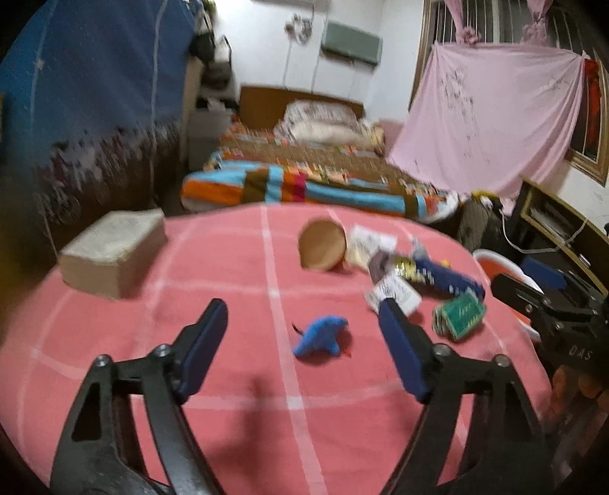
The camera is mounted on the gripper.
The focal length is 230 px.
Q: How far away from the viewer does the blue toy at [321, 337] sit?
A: From the viewpoint of this photo, the blue toy at [321, 337] is 14.2 cm away.
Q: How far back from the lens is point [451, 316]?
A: From the viewpoint of this photo, point [451, 316] is 15.7 cm away.
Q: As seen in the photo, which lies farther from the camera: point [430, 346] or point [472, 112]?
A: Of point [430, 346] and point [472, 112], the one sitting further away is point [472, 112].
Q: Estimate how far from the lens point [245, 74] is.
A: From the viewpoint of this photo, point [245, 74] is 201.2 cm away.
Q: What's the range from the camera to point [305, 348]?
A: Point [305, 348] lies at roughly 13.8 cm from the camera.
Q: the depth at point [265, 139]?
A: The range from the camera to point [265, 139] is 182.6 cm.
